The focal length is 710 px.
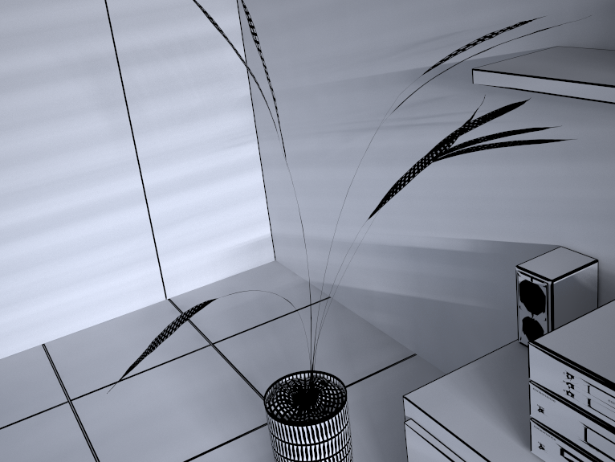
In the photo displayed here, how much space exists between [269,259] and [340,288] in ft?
2.04

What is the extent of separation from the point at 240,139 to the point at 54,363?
1308 millimetres

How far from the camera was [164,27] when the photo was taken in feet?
9.95

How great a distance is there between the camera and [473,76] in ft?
5.35

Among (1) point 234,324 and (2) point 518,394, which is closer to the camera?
(2) point 518,394

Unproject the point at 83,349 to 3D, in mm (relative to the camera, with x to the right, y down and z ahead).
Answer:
(-975, 515, 3079)

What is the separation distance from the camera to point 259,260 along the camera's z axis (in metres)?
3.64

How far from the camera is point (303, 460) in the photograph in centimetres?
182

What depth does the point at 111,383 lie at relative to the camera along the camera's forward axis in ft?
9.24

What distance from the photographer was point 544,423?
1.51 m

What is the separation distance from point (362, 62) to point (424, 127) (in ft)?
1.20

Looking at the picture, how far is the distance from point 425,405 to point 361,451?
618 mm

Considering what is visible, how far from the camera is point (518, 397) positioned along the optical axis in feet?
5.77

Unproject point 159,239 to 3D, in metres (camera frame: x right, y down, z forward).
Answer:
(-0.70, 0.04, 3.31)

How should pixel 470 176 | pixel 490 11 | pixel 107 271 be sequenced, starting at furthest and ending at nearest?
pixel 107 271
pixel 470 176
pixel 490 11

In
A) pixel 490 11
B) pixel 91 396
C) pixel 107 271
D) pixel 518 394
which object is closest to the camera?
pixel 518 394

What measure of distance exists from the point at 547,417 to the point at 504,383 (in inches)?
12.6

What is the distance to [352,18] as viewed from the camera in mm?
2448

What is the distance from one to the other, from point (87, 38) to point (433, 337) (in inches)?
72.4

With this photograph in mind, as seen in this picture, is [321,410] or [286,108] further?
[286,108]

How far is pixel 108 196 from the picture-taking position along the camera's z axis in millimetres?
3124

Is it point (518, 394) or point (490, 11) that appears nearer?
point (518, 394)

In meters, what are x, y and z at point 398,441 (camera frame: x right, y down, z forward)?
(0.29, 0.67, 2.34)
